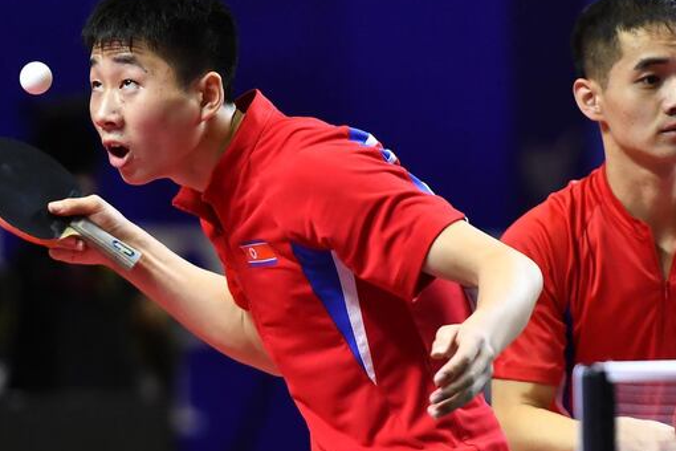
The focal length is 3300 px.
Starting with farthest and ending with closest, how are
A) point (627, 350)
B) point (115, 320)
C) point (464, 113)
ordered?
point (464, 113)
point (115, 320)
point (627, 350)

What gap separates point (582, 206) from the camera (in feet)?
25.4

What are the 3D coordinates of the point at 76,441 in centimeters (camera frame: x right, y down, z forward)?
(-104, 85, 1306)

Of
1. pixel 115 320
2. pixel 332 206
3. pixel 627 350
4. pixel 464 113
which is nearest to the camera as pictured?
pixel 332 206

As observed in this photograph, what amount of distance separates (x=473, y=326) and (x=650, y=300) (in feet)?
7.86

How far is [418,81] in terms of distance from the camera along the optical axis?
17435 mm

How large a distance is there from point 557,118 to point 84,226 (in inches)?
339

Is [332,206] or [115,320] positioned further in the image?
[115,320]

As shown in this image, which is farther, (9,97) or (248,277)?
(9,97)

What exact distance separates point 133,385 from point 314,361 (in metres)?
8.50

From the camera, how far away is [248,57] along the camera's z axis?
1735cm

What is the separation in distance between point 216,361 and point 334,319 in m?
10.8

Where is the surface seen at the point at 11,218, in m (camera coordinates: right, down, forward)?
(-0.68, -0.02, 6.83)

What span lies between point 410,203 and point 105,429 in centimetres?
738

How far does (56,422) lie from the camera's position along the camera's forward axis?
42.7 feet

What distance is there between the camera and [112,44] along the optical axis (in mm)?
6686

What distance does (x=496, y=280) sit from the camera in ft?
17.9

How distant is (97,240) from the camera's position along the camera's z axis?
6979 mm

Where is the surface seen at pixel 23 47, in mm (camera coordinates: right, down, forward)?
(-1587, -899, 16647)

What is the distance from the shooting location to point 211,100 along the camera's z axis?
6797 millimetres

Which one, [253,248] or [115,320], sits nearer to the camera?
[253,248]

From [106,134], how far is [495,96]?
11.1 m

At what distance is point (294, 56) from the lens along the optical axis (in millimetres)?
17427
